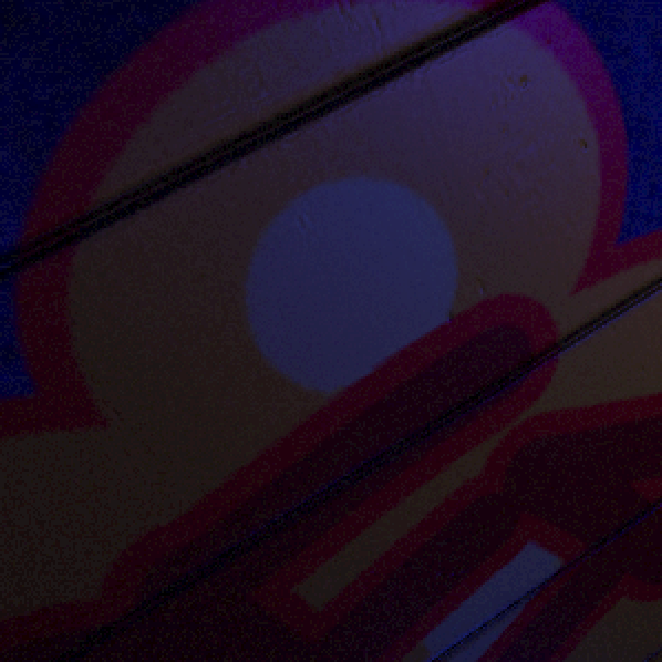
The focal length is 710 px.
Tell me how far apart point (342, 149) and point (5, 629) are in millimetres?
1379

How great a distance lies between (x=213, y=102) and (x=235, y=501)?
36.8 inches

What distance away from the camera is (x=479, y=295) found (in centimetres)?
189

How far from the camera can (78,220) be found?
1542 mm

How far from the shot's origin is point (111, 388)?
5.46 ft

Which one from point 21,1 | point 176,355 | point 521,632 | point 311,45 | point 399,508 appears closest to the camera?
point 21,1

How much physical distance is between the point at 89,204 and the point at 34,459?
57 centimetres

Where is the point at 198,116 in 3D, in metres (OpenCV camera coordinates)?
(-0.24, -0.41, 1.55)

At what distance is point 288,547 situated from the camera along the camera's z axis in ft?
6.41

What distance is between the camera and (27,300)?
5.11ft

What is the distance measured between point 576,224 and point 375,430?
79 cm

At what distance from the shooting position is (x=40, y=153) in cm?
149

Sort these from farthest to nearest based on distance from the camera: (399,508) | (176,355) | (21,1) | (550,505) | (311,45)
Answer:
(550,505) > (399,508) > (176,355) > (311,45) > (21,1)

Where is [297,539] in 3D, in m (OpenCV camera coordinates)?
(-0.09, 0.59, 1.95)

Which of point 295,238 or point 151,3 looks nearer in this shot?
point 151,3

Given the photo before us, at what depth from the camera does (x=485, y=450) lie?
2.07 metres

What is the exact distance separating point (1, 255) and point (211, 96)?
51cm

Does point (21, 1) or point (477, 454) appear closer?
point (21, 1)

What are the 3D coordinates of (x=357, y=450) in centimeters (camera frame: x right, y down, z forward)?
(8, 33, 192)

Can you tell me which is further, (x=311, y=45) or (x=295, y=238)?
(x=295, y=238)

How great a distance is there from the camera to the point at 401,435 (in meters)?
1.95

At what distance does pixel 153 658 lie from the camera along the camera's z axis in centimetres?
193

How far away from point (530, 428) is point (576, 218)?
0.64 meters
